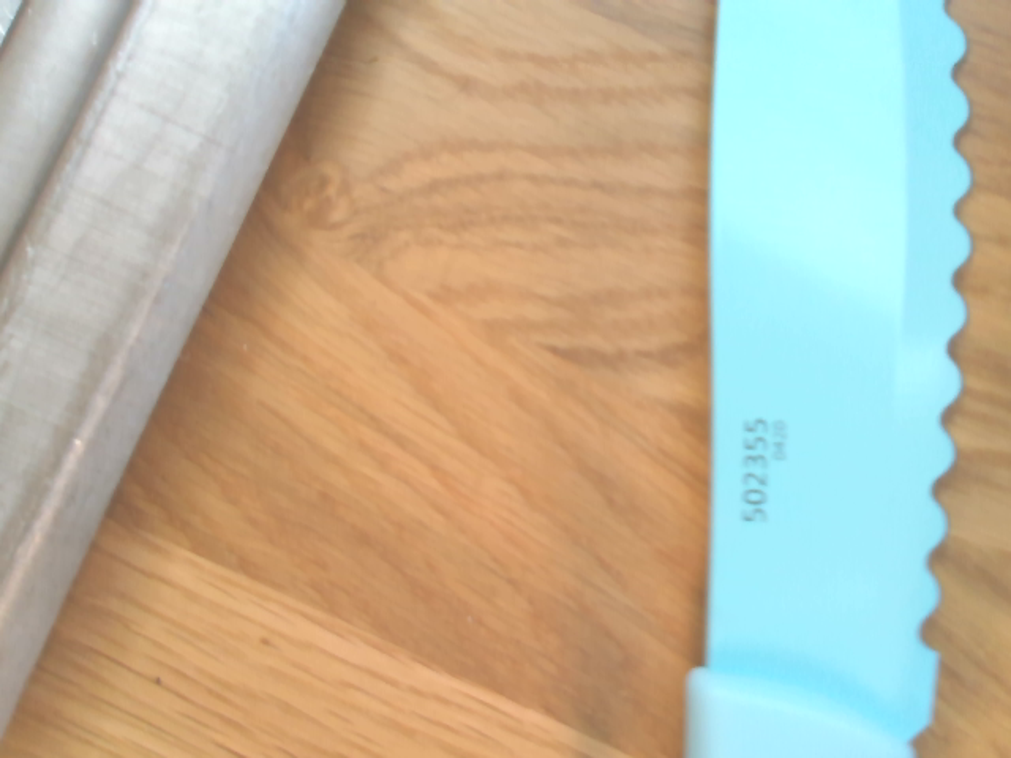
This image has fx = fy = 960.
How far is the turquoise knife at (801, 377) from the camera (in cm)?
13.3
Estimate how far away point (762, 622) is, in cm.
13.9
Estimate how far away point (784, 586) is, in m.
0.139
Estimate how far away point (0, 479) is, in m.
0.128
